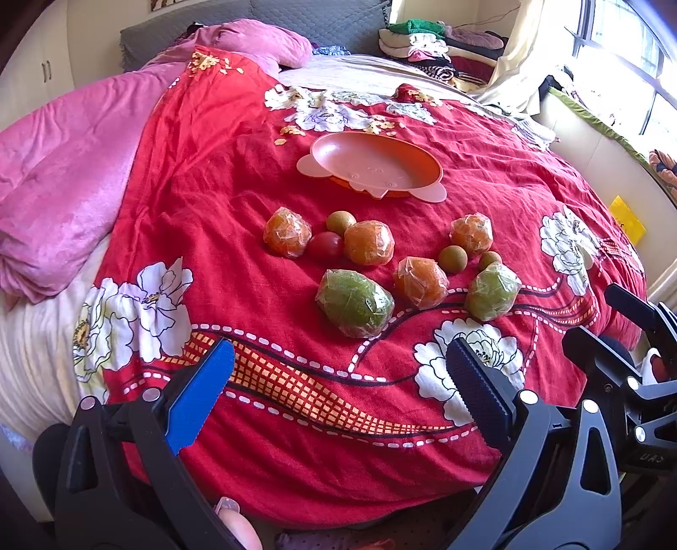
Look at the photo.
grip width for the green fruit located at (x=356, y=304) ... 0.051 m
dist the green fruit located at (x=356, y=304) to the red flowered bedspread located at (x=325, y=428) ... 0.082 m
